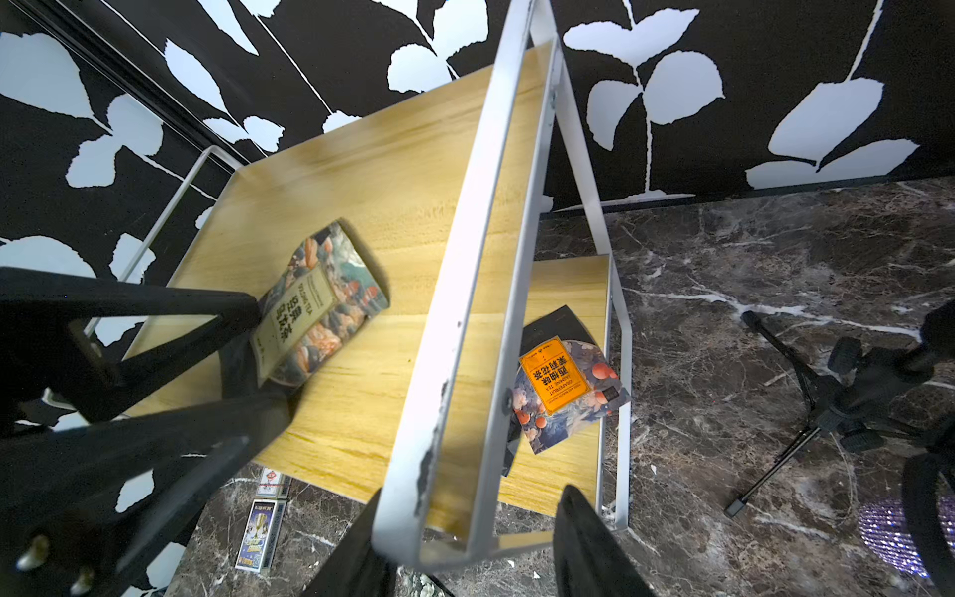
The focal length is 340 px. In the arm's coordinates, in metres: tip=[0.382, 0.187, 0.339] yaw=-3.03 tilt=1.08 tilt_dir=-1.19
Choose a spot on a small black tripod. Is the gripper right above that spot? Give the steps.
Small black tripod: at (847, 409)
Spot straight below the gripper: (475, 498)
Gap right in the image ≈ 0.184 m
Gap up in the image ≈ 0.065 m
Image right, in the arm's axes = (cos(yaw), sin(yaw)) = (cos(-3.03), sin(-3.03)) = (-0.994, -0.111)
Image up, in the arm's axes = (-sin(yaw), cos(yaw)) = (0.111, -0.994)
Move = gap right × image right + gap up × image up = 0.184 × (-0.994, -0.111) + 0.065 × (0.111, -0.994) = (-0.176, -0.085) m
Target = tip + move = (0.382, 0.187) + (-0.176, -0.085) = (0.206, 0.102) m
Length of the move = √((-0.176)² + (-0.085)²) = 0.195 m
Lined up (within 0.02 m)? 0.195 ≥ 0.02, so no
